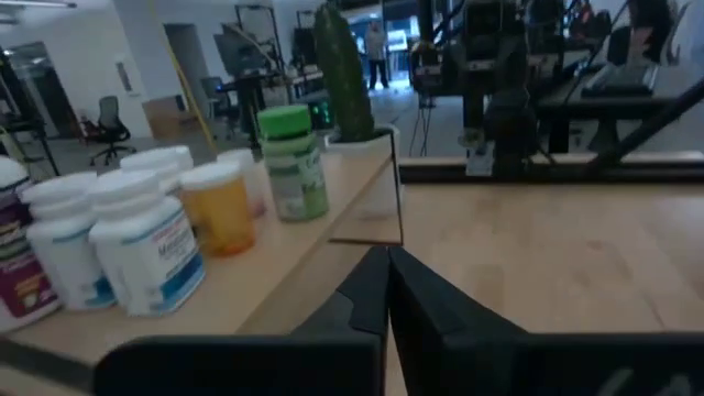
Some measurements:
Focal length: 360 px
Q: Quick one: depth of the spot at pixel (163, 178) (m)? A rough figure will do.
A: 0.27m
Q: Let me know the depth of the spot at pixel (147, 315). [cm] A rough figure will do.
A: 22cm
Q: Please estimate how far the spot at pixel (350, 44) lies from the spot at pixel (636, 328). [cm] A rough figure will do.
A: 52cm
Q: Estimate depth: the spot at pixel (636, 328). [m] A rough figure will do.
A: 0.34m
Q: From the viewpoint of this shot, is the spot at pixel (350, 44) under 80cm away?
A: yes
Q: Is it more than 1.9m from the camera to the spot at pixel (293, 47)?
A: yes
